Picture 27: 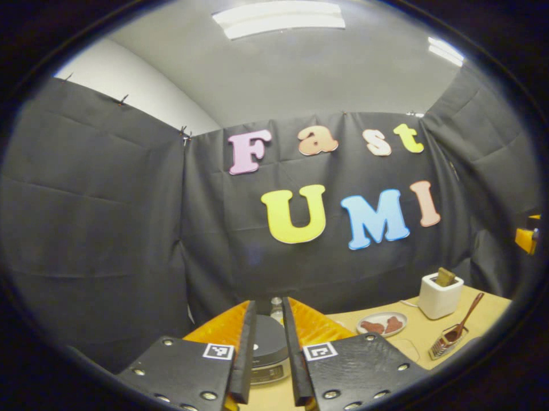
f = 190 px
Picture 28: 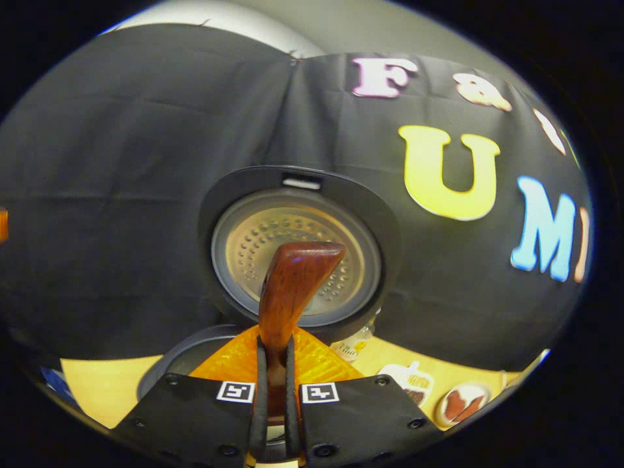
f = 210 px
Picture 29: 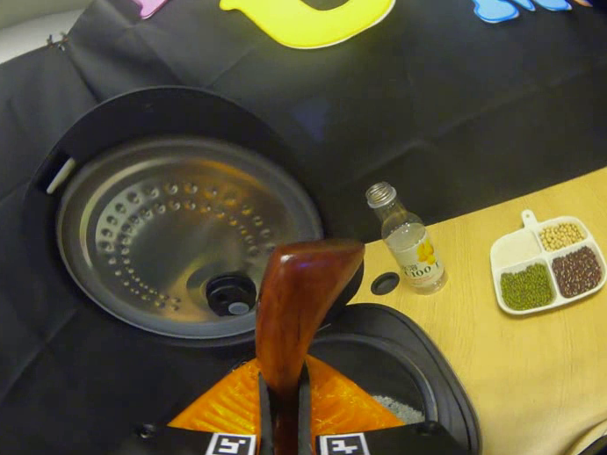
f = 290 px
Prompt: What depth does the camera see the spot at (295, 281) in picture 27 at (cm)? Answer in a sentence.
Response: The distance from the camera to the spot at (295, 281) in picture 27 is 88.0 centimeters.

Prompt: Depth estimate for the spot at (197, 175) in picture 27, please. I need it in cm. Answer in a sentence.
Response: The spot at (197, 175) in picture 27 sits 117.0 centimeters from the camera.

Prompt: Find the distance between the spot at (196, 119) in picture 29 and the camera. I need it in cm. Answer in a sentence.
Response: The depth of the spot at (196, 119) in picture 29 is 14.0 centimeters.

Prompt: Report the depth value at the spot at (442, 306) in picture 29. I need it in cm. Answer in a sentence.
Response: Seen from the camera, the spot at (442, 306) in picture 29 lies at a depth of 38.1 centimeters.

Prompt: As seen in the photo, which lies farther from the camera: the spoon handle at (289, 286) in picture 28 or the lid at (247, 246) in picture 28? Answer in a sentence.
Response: Between the spoon handle at (289, 286) in picture 28 and the lid at (247, 246) in picture 28, the greater distance from the camera belongs to the lid.

